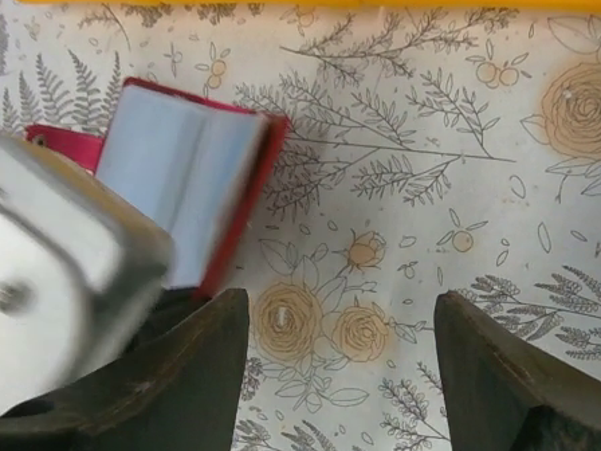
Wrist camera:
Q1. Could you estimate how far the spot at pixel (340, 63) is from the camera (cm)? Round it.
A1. ~29 cm

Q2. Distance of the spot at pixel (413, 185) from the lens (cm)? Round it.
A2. ~27 cm

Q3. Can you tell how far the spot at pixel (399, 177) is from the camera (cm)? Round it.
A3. ~27 cm

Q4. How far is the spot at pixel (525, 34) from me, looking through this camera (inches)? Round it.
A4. ~10 in

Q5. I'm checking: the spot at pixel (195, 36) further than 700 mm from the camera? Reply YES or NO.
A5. NO

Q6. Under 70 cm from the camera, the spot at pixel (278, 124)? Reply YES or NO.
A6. YES

